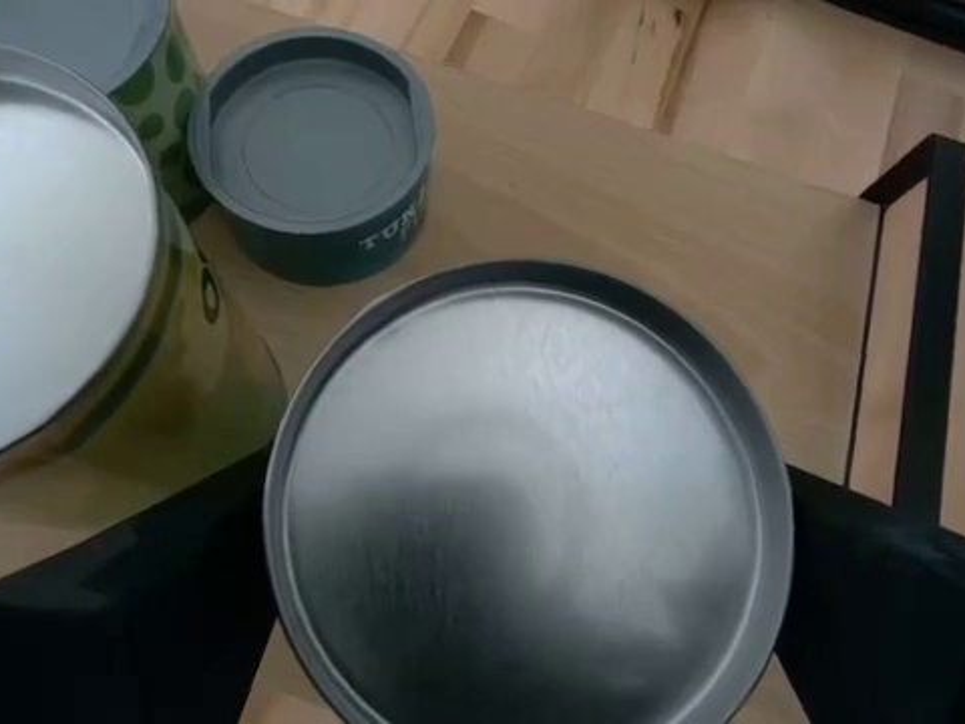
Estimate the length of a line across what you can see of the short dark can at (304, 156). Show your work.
Real size ≈ 6.4 cm
Edge pixels: (191, 156), (431, 156)
Size in pixels = 431 - 191 = 240 px
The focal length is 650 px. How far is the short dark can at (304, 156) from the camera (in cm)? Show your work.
Depth = focal length × real size / size in pixels = 650 × 6.4 / 240 = 17.3 cm
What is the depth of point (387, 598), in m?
0.080
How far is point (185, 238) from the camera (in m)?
0.108
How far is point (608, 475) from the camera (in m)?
0.086
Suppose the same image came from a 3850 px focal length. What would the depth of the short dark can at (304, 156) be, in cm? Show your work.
Depth = focal length × real size / size in pixels = 3850 × 6.4 / 240 = 102.7 cm
